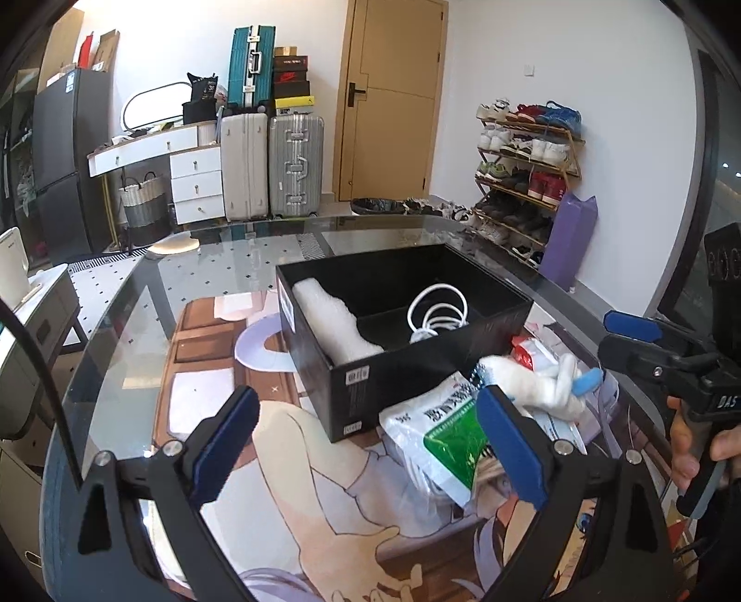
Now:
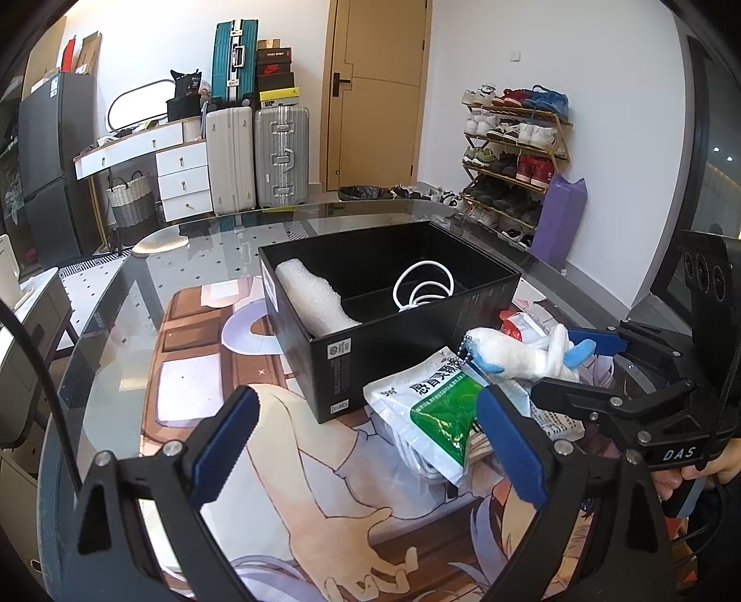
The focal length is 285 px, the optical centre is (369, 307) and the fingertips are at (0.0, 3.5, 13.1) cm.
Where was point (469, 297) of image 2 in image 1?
[483, 324]
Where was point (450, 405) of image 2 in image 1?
[461, 431]
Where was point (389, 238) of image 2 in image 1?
[404, 260]
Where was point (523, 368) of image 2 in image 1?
[532, 397]
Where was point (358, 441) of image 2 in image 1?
[369, 461]
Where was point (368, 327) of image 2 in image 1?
[386, 354]
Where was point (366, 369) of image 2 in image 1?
[381, 393]
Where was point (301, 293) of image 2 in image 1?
[318, 315]
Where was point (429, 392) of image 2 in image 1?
[441, 419]
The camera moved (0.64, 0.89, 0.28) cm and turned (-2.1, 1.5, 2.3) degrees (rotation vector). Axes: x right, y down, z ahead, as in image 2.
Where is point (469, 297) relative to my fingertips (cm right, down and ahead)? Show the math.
In image 1: (483, 324)
Lens distortion: too large to triangulate
Depth by eye ≈ 17.8 cm
Right of the camera ≈ 6.5 cm
Down from the camera ≈ -0.7 cm
Offset = (right, down, depth) - fingertips = (6.5, -0.7, 17.8) - (0.0, 3.5, 13.1) = (6.5, -4.2, 4.7) cm
Between the fingers? no
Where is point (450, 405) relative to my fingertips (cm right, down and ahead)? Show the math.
In image 1: (461, 431)
Lens distortion: too large to triangulate
Depth by eye ≈ 13.8 cm
Right of the camera ≈ 4.3 cm
Down from the camera ≈ 5.1 cm
Offset = (right, down, depth) - fingertips = (4.3, 5.1, 13.8) - (0.0, 3.5, 13.1) = (4.3, 1.6, 0.7) cm
Between the fingers? maybe
